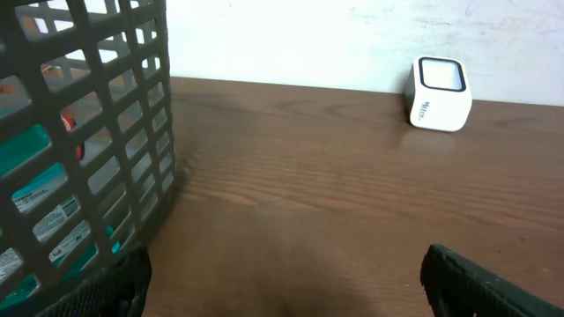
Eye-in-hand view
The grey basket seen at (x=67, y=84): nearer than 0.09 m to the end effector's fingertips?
Nope
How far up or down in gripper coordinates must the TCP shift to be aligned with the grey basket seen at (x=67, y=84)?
0.043 m up
